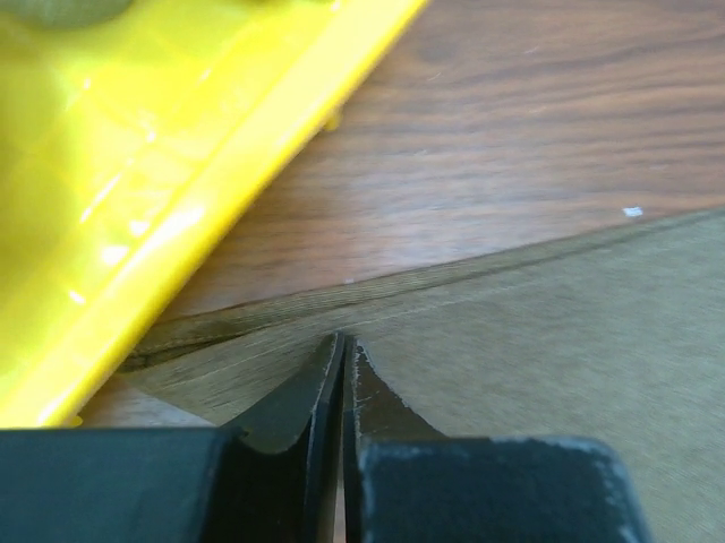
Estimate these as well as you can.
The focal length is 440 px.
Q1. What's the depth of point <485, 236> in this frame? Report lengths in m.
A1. Maybe 0.159 m.

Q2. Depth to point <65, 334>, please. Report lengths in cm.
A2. Estimated at 8.9 cm.

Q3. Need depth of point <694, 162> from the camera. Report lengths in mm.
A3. 166 mm, roughly.

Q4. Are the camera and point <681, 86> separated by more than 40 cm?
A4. no

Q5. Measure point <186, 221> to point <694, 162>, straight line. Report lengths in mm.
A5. About 181 mm apart.

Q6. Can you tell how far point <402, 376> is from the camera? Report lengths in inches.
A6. It's 6.3 in away.

